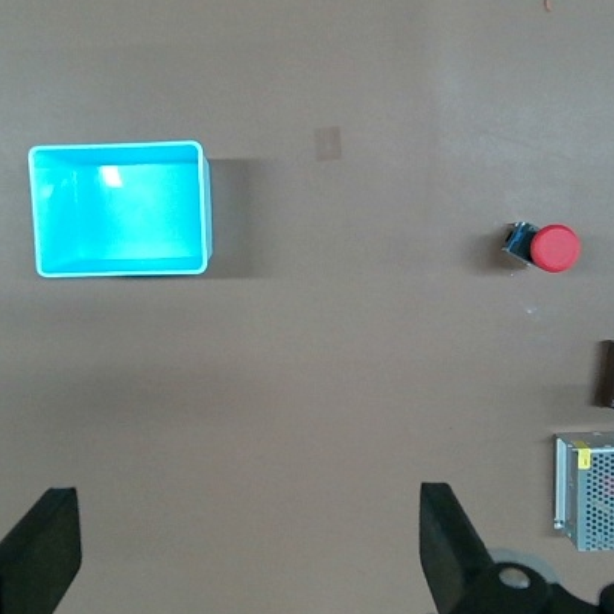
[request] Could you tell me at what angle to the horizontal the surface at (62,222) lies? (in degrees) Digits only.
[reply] 81
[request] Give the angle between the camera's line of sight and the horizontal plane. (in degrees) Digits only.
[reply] 81
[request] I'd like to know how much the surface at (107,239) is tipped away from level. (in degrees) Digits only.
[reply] 5
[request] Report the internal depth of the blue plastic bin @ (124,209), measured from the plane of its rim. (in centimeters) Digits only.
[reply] 6.9
